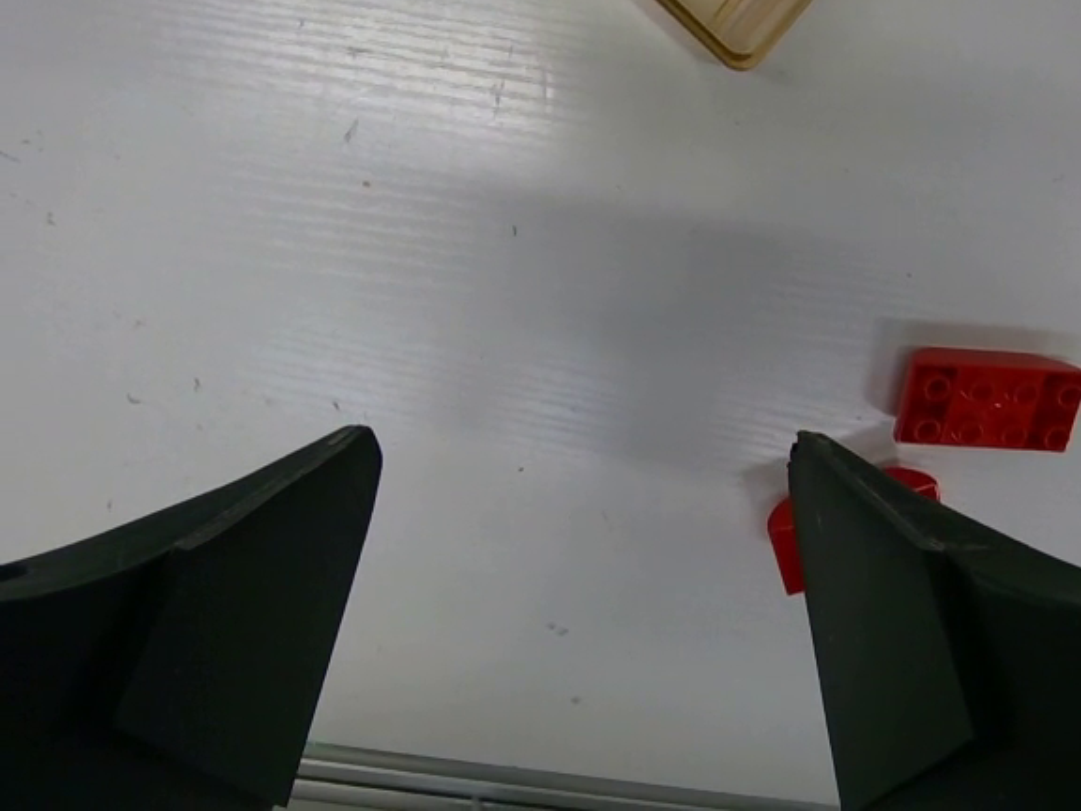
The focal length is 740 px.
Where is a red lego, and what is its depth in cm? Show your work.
Location: (973, 398)
Opposite edges: (903, 393), (1078, 405)
Span in the image = √((1078 - 903)² + (405 - 393)²) = 175 px
Real span ≈ 6.2 cm
Depth = focal length · real span / span in the image = 740 · 6.2 / 175 = 26.2 cm
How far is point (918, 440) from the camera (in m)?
0.263
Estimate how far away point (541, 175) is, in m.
0.247
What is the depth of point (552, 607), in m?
0.309
